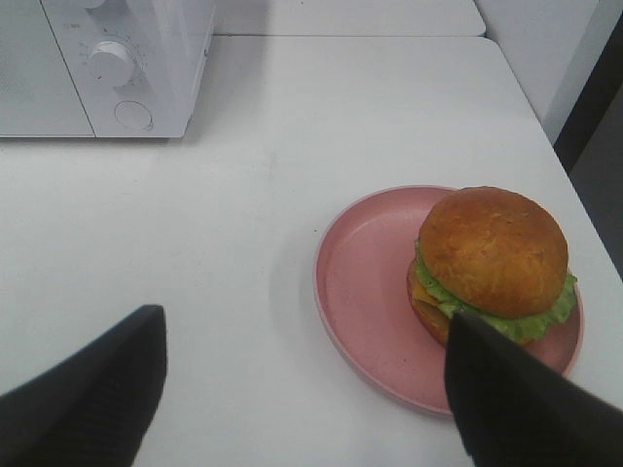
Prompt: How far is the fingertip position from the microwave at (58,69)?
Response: My estimate: 42.9 centimetres.

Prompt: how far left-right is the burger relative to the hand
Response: Looks like 12.3 centimetres to the right.

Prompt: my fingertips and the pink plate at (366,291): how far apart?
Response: About 28.8 centimetres from the pink plate.

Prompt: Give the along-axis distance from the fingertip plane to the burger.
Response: I'd say 18.8 centimetres.

